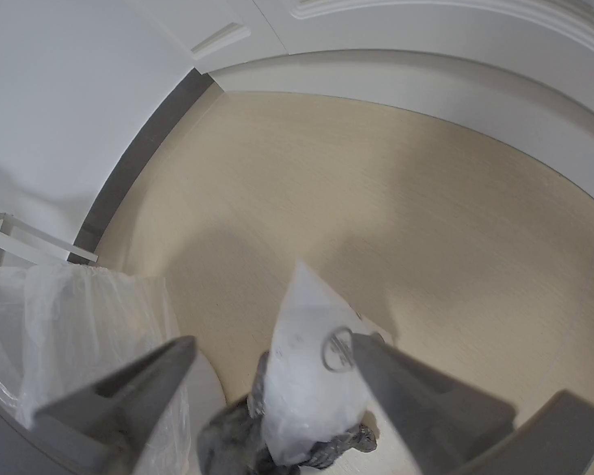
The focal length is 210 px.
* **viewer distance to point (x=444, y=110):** 18.1 cm
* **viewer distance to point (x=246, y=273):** 24.1 cm
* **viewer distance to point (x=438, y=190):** 17.7 cm
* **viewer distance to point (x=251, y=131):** 36.0 cm
